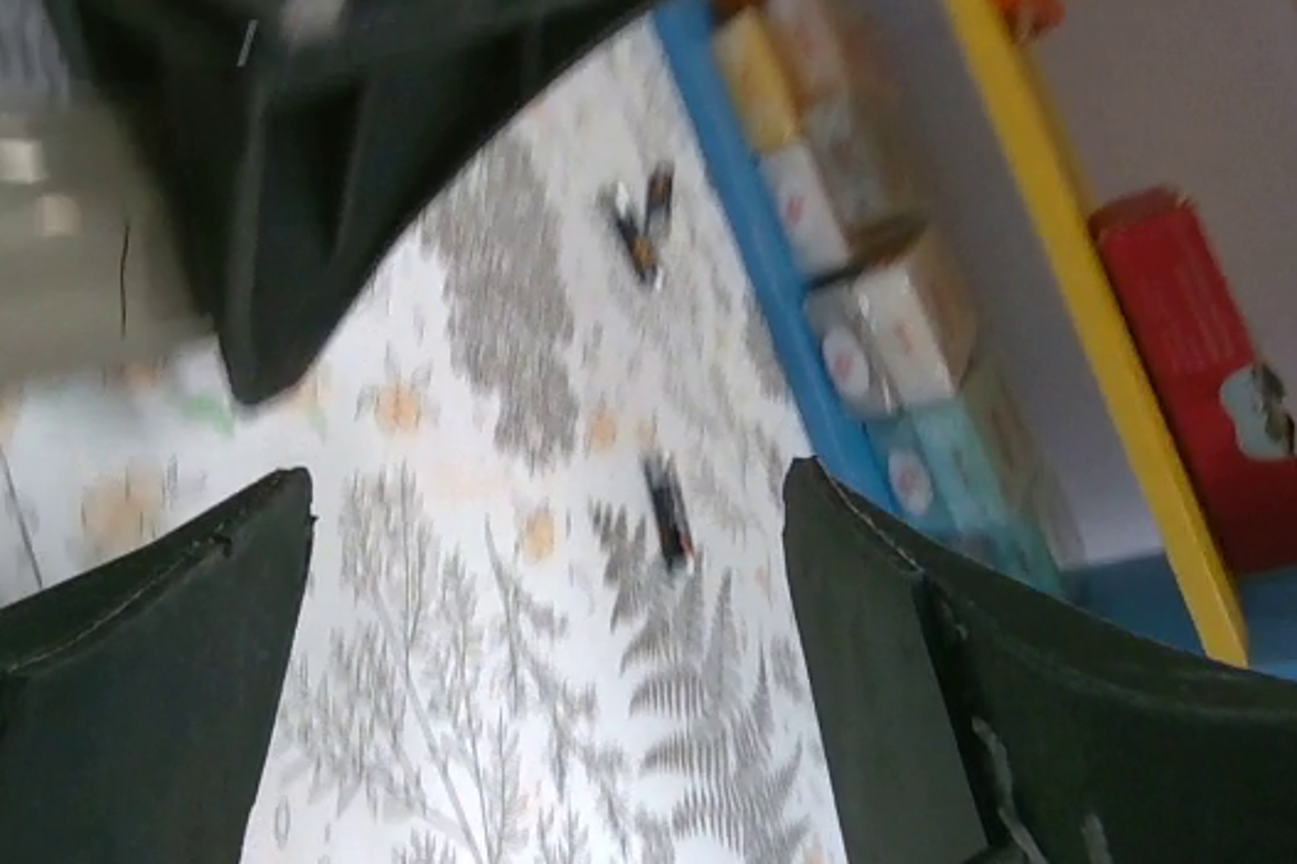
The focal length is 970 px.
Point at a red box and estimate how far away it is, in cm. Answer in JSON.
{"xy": [1234, 434], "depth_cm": 45.0}
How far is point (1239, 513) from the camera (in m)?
0.459
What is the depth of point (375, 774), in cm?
21.9
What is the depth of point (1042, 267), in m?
0.567
